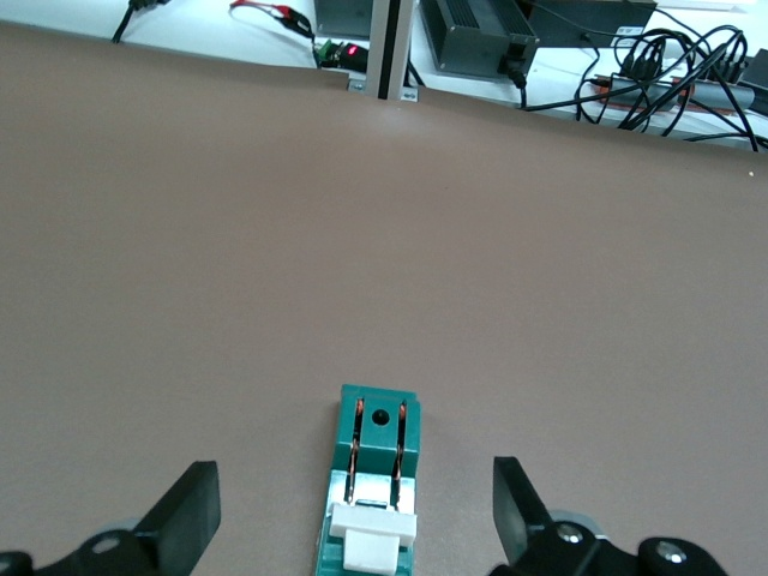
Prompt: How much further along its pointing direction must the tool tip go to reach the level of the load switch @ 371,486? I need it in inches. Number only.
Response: 2.1

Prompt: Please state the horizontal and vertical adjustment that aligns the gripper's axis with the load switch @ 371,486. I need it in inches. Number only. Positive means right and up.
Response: 0.1, -1.3

